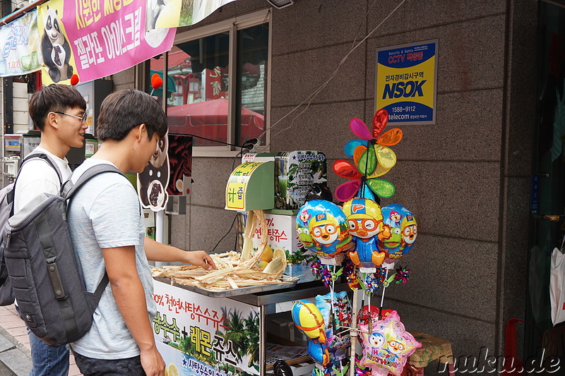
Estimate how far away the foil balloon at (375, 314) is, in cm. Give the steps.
Opposite edges: (357, 317), (393, 310)
Actual span ~ 19.3 cm
Apparent span = sqrt((393 - 357)**2 + (317 - 310)**2) = 37 px
Focal length ~ 560 px
Distance from the camera = focal length * actual span / apparent span = 560 * 19.3 / 37 = 292.1 cm
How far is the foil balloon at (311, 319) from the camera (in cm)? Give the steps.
Opposite edges: (294, 301), (325, 343)
Actual span ~ 26.6 cm
Apparent span = sqrt((325 - 294)**2 + (343 - 301)**2) = 52 px
Distance from the camera = focal length * actual span / apparent span = 560 * 26.6 / 52 = 286.5 cm
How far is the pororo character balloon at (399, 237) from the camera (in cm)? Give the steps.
Opposite edges: (394, 203), (394, 262)
Actual span ~ 29.5 cm
Apparent span = 262 - 203 = 59 px
Distance from the camera = focal length * actual span / apparent span = 560 * 29.5 / 59 = 280.0 cm
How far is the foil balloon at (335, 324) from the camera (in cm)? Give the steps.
Opposite edges: (330, 292), (345, 347)
Actual span ~ 30.6 cm
Apparent span = sqrt((345 - 330)**2 + (347 - 292)**2) = 57 px
Distance from the camera = focal length * actual span / apparent span = 560 * 30.6 / 57 = 300.6 cm
